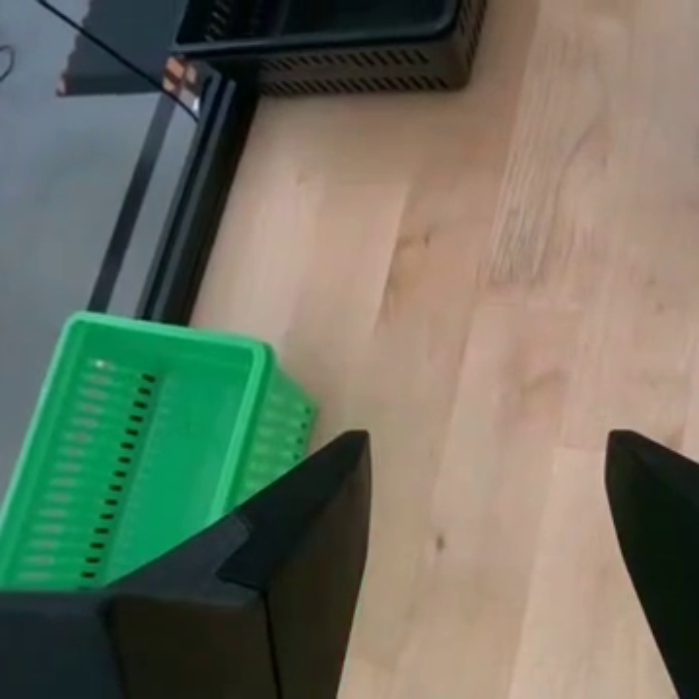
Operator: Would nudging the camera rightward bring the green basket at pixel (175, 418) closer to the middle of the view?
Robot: no
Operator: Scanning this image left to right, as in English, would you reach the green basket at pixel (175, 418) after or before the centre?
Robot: before
